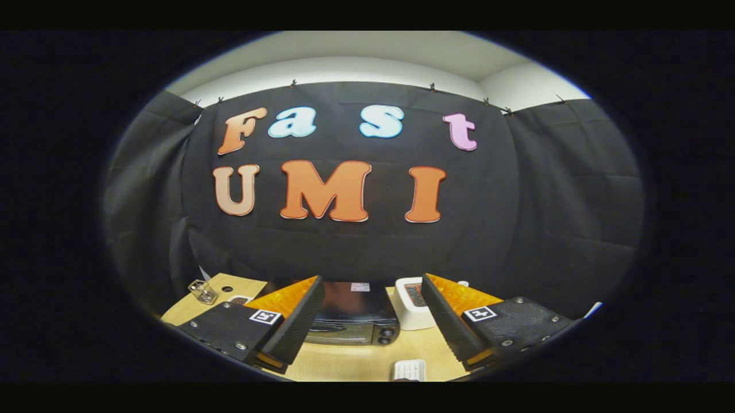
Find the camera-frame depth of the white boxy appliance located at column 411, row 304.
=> It's about 18.4 in away.
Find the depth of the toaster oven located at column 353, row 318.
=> It's about 14.0 in away.
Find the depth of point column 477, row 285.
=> It's about 33.8 in away.
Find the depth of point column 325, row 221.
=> It's about 31.0 in away.
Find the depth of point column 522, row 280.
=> It's about 32.7 in away.
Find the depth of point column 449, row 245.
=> It's about 32.6 in away.
